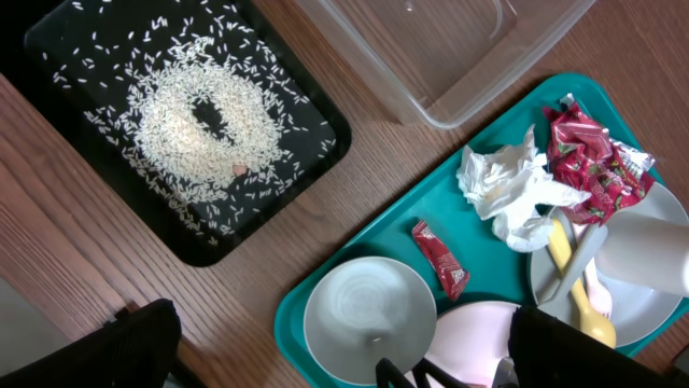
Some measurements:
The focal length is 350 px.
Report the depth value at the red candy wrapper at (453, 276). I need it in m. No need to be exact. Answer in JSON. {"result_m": 0.35}
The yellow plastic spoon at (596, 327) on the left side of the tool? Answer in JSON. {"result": false}
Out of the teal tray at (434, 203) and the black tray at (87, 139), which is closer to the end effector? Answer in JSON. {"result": "teal tray"}
